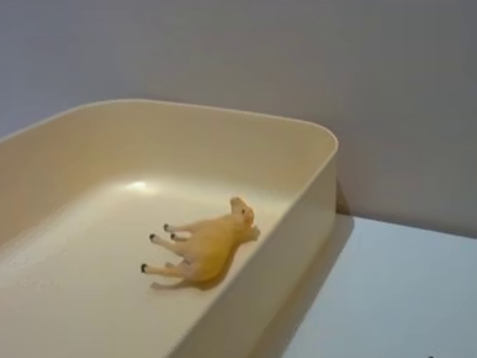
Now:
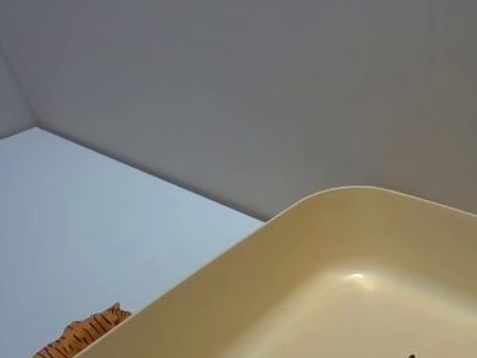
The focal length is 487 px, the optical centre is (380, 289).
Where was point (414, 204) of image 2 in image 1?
[171, 108]
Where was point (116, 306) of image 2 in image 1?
out of view
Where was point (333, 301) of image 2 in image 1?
[117, 205]
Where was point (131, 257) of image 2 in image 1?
out of view
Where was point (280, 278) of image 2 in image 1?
[59, 182]
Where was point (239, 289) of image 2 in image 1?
[15, 185]
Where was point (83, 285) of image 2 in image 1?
out of view
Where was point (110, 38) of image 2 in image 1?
out of view
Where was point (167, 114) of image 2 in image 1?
out of view
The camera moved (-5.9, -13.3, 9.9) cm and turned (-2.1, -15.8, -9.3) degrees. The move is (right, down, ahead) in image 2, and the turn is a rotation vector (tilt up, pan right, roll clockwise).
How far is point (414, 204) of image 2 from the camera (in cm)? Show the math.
Match in image 1: (171, 108)
Lens distortion: small
Without the rotation = (171, 108) rotated by (2.1, 15.8, 9.3) degrees = (345, 81)
Parallax in y = 81 - 204 = -123 px
Pixels from centre = 81 - 289 = -208 px
Depth = (focal length * move down - pixels from centre * move ahead) / parallax = (487 * (-13.3) - (-208) * 9.9) / (-123) = (-6477.1 - (-2059.2)) / (-123) = -4417.9 / (-123) = 35.9 cm
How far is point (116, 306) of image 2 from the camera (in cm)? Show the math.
Match in image 1: out of view, so can't triangulate
Depth ~ 33.3 cm
